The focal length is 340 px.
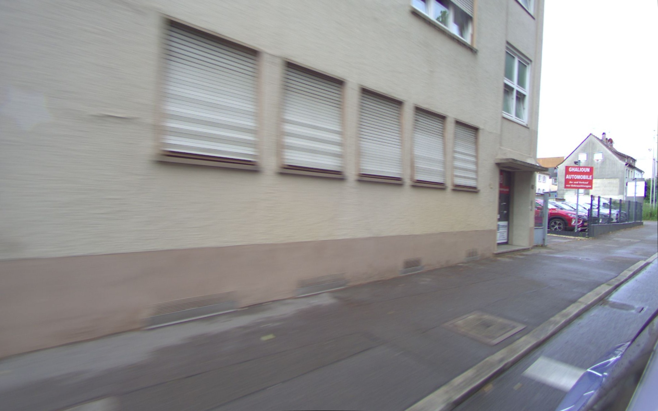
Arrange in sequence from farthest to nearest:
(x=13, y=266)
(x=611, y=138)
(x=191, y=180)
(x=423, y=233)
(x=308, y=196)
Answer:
(x=611, y=138) > (x=423, y=233) > (x=308, y=196) > (x=191, y=180) > (x=13, y=266)

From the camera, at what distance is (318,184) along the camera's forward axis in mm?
4898

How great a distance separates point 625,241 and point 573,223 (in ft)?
8.71

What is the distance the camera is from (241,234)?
163 inches

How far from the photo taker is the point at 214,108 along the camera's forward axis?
12.8 ft

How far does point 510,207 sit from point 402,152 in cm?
615

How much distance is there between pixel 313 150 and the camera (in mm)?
4787

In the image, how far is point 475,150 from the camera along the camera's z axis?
7.95 m

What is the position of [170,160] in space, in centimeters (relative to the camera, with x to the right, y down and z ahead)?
(-161, -42, 357)

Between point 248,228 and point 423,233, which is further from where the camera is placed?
point 423,233

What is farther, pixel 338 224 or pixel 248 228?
pixel 338 224

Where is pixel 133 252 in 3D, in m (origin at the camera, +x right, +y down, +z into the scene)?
(-1.91, 0.49, 3.40)

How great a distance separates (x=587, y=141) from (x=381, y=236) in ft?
221

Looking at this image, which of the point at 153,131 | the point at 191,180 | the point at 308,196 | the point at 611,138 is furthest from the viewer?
the point at 611,138

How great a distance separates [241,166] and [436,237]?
4.42m

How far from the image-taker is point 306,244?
4770 millimetres

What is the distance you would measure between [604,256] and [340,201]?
813 centimetres

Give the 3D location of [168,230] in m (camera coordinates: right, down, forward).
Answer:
(-1.66, 0.30, 3.62)

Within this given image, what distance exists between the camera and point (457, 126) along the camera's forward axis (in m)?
7.41

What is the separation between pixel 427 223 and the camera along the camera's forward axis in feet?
21.9

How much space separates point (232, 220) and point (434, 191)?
432 centimetres

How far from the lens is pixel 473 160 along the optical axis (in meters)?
7.90

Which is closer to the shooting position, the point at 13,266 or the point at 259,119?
the point at 13,266
